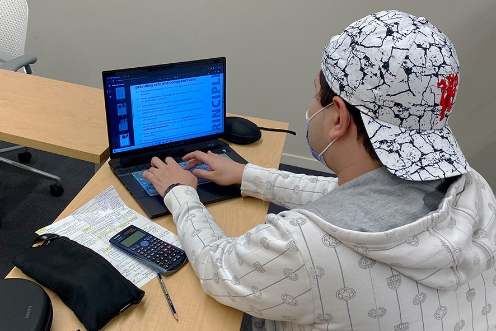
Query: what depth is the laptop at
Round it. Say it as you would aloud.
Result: One hundred forty-one centimetres.
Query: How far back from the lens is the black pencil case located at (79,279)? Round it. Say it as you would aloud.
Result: One hundred five centimetres.
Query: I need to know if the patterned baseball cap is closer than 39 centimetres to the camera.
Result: No.
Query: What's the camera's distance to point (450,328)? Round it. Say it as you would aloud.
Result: Ninety-one centimetres.
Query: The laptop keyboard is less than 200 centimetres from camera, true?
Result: Yes.
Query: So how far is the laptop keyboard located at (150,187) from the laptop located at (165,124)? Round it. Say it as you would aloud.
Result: Eighteen centimetres.
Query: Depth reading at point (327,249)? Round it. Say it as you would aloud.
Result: Eighty-seven centimetres.
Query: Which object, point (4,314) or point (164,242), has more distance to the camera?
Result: Point (164,242).
